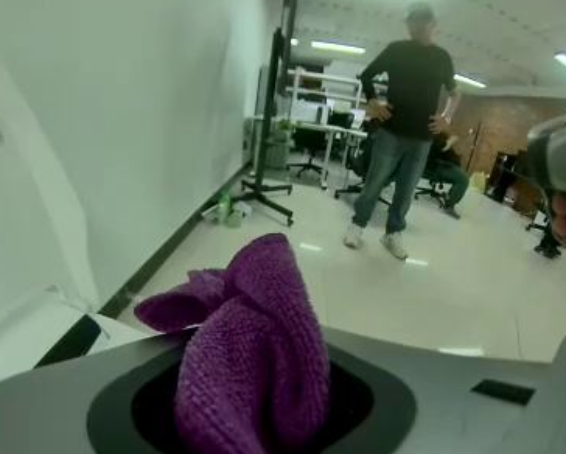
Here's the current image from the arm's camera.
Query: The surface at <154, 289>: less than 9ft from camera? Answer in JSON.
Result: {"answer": true}
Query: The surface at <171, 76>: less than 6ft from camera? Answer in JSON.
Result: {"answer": true}
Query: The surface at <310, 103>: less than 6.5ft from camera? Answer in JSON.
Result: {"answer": false}
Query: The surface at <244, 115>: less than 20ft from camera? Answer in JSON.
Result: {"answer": true}
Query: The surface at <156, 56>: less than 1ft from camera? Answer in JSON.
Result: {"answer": false}
